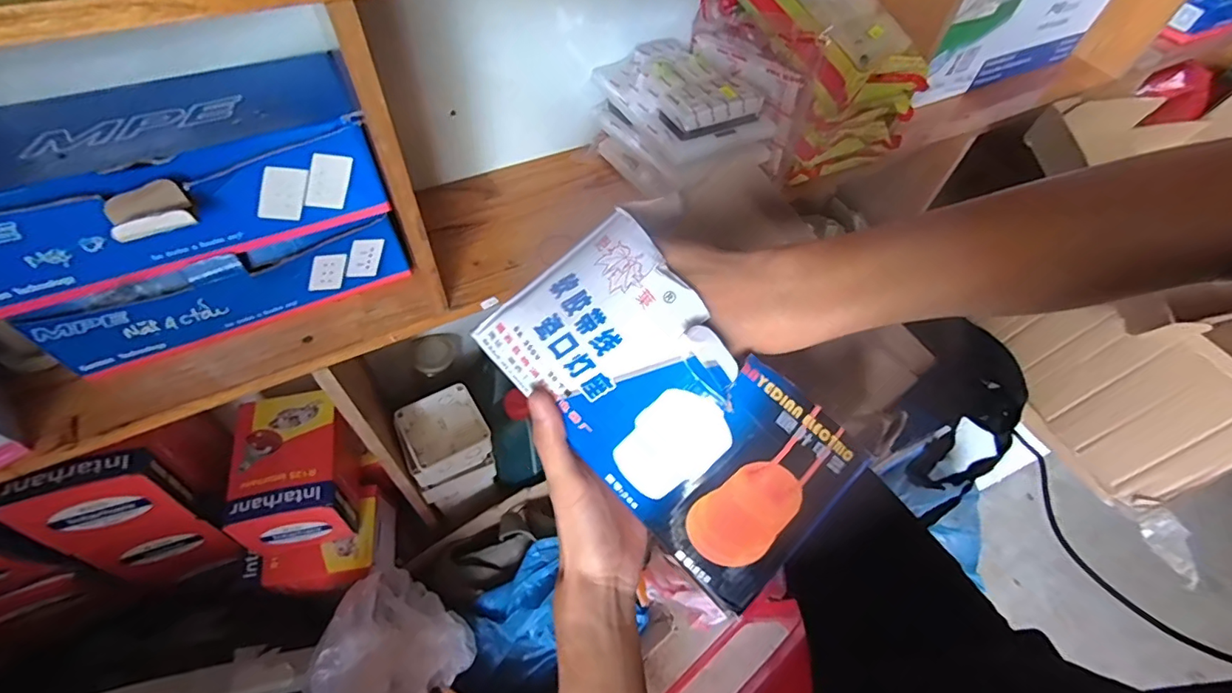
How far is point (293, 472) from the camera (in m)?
0.634
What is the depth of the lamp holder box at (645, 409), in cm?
29.7
